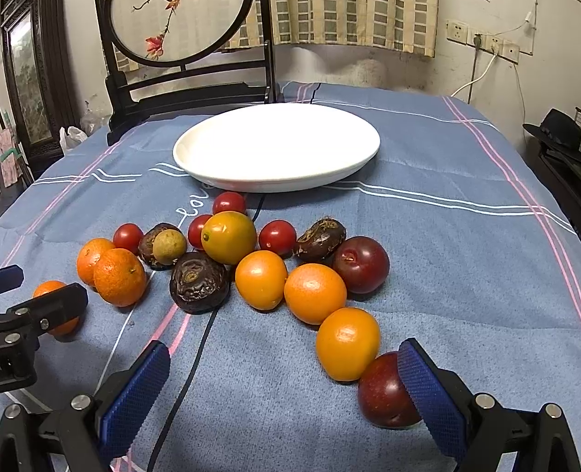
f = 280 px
The spot at 479,89 — depth?
=> Relative to the camera, the spot at 479,89 sits at a depth of 0.855 meters.
depth from camera for the spot at 285,118
=> From where the picture was taken, the spot at 285,118 is about 0.424 meters away.
how much deeper in the frame is the spot at 482,99 than the spot at 184,401
=> The front-to-back separation from the spot at 184,401 back to the spot at 482,99 is 0.738 meters.
